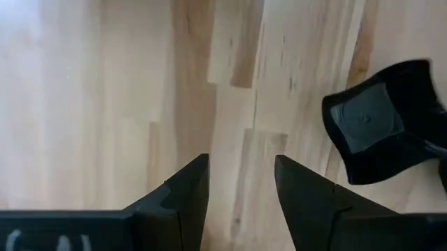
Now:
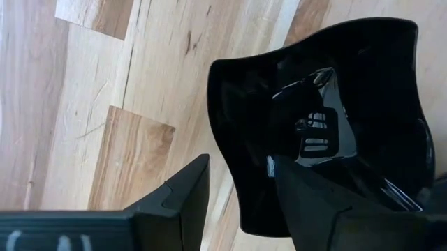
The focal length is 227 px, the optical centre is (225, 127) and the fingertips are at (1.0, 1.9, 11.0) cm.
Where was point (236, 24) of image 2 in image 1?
[318, 68]
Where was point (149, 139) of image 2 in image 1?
[272, 144]
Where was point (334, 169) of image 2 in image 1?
[390, 141]
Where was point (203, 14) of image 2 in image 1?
[297, 67]
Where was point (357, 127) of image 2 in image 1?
[402, 113]
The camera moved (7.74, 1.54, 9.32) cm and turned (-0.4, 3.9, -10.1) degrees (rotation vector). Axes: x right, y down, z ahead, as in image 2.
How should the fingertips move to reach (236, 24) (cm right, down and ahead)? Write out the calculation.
Same point in image 1: (318, 68)
Lens distortion: small
Corrected for the turn = (318, 68) rotated by (0.4, -3.9, 10.1) degrees = (309, 83)
Shift in x = 309 − 236 = 73 px
Pixels from centre = 309 − 225 = 84 px
Depth = (focal length × move right − pixels from centre × move ahead) ÷ shift = (227 × 7.74 − 84 × 9.32) ÷ 73 = (1756.98 − 782.88) ÷ 73 = 974.1 ÷ 73 = 13.3 cm
Right of the camera = (x − centre x) × depth ÷ focal length = (236 − 225) × 13.3 ÷ 227 = 0.6 cm
Down from the camera = (y − centre y) × depth ÷ focal length = (24 − 127) × 13.3 ÷ 227 = -6.0 cm
Offset = (right, down, depth) − fingertips = (0.6, -6.0, 13.3) − (1.0, 1.9, 11.0) = (-0.4, -7.9, 2.3) cm
Between the fingers? no
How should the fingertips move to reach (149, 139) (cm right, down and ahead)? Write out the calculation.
Same point in image 1: (272, 144)
Lens distortion: small
Corrected for the turn = (272, 144) rotated by (0.4, -3.9, 10.1) degrees = (253, 149)
Shift in x = 253 − 149 = 104 px
Pixels from centre = 253 − 225 = 28 px
Depth = (focal length × move right − pixels from centre × move ahead) ÷ shift = (227 × 7.74 − 28 × 9.32) ÷ 104 = (1756.98 − 260.96) ÷ 104 = 1496.02 ÷ 104 = 14.4 cm
Right of the camera = (x − centre x) × depth ÷ focal length = (149 − 225) × 14.4 ÷ 227 = -4.8 cm
Down from the camera = (y − centre y) × depth ÷ focal length = (139 − 127) × 14.4 ÷ 227 = 0.8 cm
Offset = (right, down, depth) − fingertips = (-4.8, 0.8, 14.4) − (1.0, 1.9, 11.0) = (-5.8, -1.1, 3.4) cm
Between the fingers? no
